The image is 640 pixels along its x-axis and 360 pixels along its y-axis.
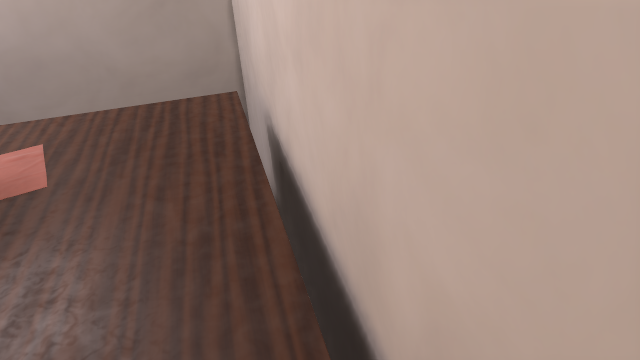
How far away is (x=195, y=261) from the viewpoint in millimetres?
950

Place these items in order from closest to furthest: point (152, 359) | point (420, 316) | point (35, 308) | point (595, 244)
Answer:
point (595, 244), point (420, 316), point (152, 359), point (35, 308)

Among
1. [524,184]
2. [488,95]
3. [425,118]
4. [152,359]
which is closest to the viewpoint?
[524,184]

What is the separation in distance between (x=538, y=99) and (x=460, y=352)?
0.31m

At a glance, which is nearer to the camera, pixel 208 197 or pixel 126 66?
pixel 208 197

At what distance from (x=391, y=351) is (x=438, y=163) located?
1.371ft

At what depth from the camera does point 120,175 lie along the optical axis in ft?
4.14

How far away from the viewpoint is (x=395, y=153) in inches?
21.90

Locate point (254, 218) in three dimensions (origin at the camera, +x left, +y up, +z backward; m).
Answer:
(0.161, -0.094, -1.068)

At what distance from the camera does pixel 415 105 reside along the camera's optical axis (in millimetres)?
477

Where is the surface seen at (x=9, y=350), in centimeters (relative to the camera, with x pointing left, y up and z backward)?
(55.6, -30.6, -78.0)

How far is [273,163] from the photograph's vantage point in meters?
1.88

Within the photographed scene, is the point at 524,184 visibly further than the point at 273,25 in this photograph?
No

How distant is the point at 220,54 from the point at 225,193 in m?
1.53

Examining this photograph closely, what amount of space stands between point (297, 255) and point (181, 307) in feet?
2.84

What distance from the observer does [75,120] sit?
1595 millimetres

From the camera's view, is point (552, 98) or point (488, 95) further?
point (488, 95)

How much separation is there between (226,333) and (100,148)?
90.2cm

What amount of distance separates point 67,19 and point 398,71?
2.24 m

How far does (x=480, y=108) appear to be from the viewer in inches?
14.28

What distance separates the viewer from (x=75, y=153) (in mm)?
1384

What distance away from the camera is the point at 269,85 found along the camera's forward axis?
154.9 centimetres

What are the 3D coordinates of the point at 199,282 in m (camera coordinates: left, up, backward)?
(0.249, -0.212, -0.898)
